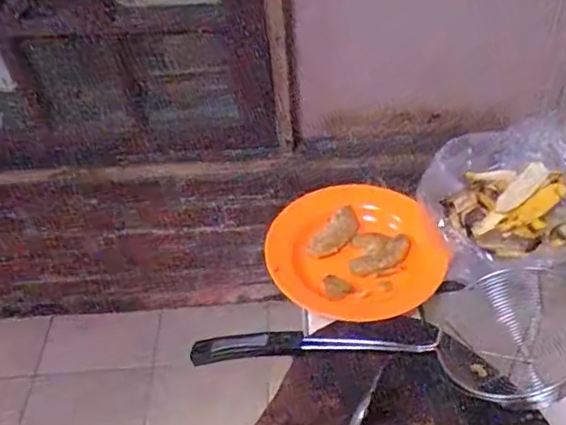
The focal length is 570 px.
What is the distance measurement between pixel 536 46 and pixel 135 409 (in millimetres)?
1301

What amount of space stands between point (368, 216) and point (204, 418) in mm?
1023

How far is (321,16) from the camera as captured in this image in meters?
1.03

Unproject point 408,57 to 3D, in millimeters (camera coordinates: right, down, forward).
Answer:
(248, -302, 1126)

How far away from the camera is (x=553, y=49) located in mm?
1154

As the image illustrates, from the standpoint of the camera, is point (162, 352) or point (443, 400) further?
point (162, 352)

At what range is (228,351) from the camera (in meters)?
0.59

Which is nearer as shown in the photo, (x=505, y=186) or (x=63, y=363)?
(x=505, y=186)

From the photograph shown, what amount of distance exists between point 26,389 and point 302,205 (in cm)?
111.3

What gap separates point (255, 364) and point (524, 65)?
0.98 meters

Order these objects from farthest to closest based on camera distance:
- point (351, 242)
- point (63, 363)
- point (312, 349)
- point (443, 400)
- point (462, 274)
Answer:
point (63, 363)
point (351, 242)
point (462, 274)
point (312, 349)
point (443, 400)

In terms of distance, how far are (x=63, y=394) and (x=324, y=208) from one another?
1099 mm

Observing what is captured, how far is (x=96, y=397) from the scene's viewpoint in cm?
152.4

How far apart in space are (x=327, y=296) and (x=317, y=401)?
0.14m

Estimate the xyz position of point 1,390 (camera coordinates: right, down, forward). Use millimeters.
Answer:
(-686, 442, 1490)

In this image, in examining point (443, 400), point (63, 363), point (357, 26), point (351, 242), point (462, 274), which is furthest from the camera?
point (63, 363)

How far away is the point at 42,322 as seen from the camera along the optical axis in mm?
1487

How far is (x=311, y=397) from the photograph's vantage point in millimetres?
541

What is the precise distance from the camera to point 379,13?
1013 mm

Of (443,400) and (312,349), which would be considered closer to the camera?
(443,400)

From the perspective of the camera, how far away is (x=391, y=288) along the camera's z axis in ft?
2.14

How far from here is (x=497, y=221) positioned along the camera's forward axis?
599 mm

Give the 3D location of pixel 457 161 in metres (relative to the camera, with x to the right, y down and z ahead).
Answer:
(0.215, -0.063, 0.693)
